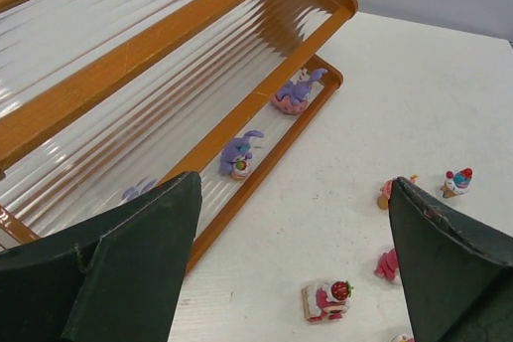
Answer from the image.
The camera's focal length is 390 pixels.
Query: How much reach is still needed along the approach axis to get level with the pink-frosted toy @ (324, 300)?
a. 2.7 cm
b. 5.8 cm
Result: b
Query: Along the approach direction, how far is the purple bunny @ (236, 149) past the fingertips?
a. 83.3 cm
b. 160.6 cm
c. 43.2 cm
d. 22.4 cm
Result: d
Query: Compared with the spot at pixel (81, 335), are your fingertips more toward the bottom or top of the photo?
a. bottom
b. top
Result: b
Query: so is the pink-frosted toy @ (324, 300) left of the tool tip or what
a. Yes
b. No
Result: b
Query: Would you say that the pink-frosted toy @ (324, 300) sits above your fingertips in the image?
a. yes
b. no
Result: b
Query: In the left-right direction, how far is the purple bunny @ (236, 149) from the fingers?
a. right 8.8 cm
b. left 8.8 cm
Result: b
